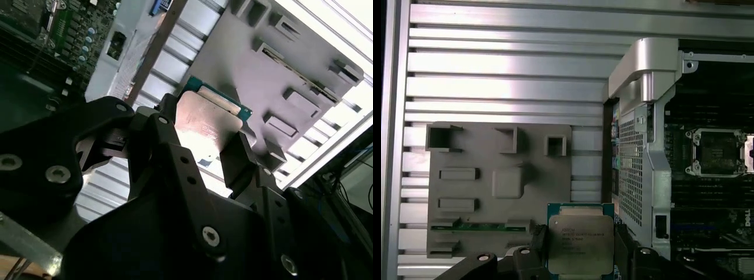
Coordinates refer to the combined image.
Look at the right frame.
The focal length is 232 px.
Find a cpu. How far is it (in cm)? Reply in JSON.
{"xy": [580, 245], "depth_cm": 14.9}
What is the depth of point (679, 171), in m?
0.35
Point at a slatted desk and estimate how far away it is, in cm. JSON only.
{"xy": [497, 70], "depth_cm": 36.9}
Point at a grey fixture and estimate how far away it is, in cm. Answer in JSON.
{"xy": [497, 186], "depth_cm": 21.9}
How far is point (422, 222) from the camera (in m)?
0.36
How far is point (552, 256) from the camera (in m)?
0.15
